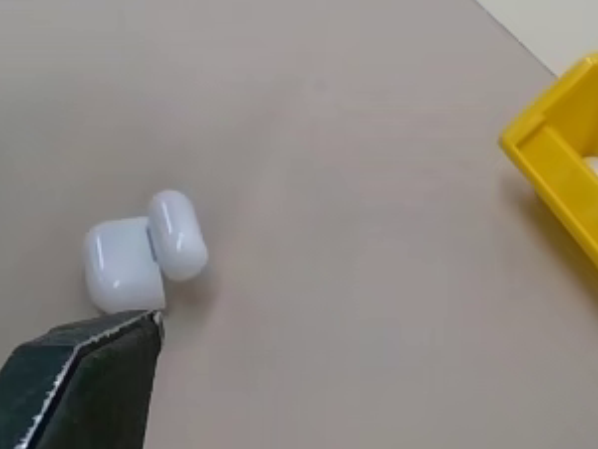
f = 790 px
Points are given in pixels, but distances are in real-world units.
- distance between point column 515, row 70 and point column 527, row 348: 10.2 inches
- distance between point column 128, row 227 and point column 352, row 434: 5.3 inches
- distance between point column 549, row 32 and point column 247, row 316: 14.9 inches
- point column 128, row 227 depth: 13.7 inches
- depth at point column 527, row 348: 13.1 inches
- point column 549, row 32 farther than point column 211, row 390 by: 11.3 inches
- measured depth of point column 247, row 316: 13.3 inches
